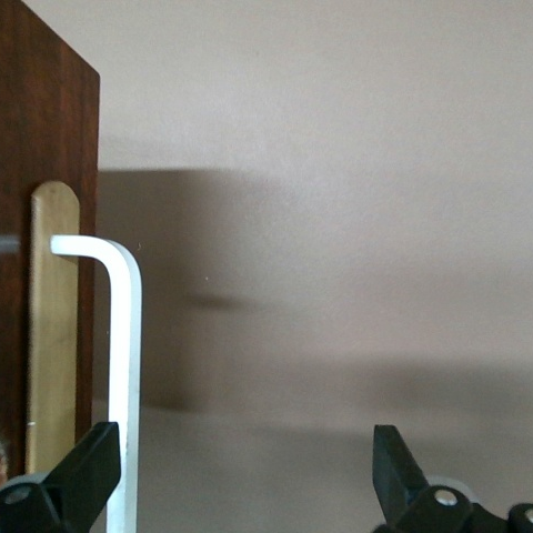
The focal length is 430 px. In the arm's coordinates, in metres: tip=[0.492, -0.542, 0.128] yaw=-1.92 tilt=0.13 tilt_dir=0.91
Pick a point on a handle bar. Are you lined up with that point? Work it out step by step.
Handle bar: at (124, 365)
Where the gripper would land: (286, 351)
Error right in the image ≈ -0.045 m
Error up in the image ≈ 0.027 m, after correcting for the viewing angle (in raw pixels, the point is below the landing spot)
Image right, in the arm's axes = (cos(yaw), sin(yaw)) = (cos(-1.92), sin(-1.92)) = (-0.342, -0.940)
Image up, in the arm's axes = (-sin(yaw), cos(yaw)) = (0.940, -0.342)
Move = error right · image right + error up · image up = -0.045 · (-0.342, -0.940) + 0.027 · (0.940, -0.342) = (0.041, 0.033) m
New position = tip + move = (0.492, -0.542) + (0.041, 0.033) = (0.533, -0.509) m
Length of the move = √(0.041² + 0.033²) = 0.053 m
Lined up (within 0.02 m)? 0.053 ≥ 0.02, so no
